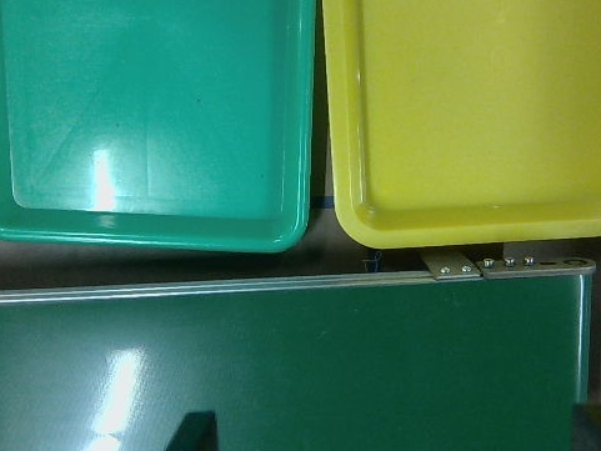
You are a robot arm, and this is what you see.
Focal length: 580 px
Q1. How far must the jaws travel forward to reach the level of the green tray at <138, 43> (centimetres)? Return JSON.
A1. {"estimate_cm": 28.9}

Q2. need to line up on the green tray at <138, 43>, how much each way
Use centimetres. Return JSON. Positive means left and up.
A2. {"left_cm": 16.8, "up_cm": 15.2}

